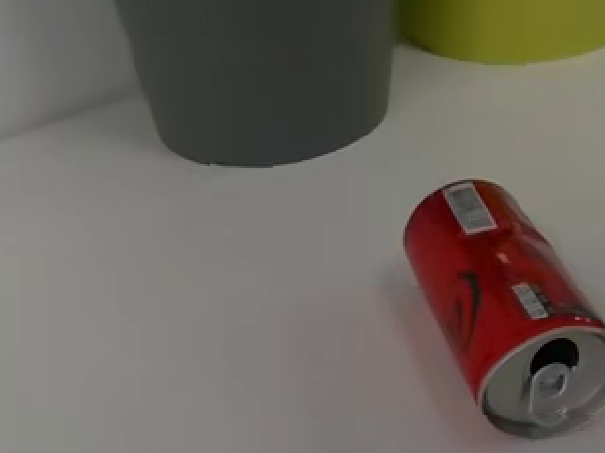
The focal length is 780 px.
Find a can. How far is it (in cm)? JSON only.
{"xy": [507, 305], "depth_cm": 27.3}
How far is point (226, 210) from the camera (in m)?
0.440
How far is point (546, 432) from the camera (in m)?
0.282
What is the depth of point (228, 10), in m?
0.408
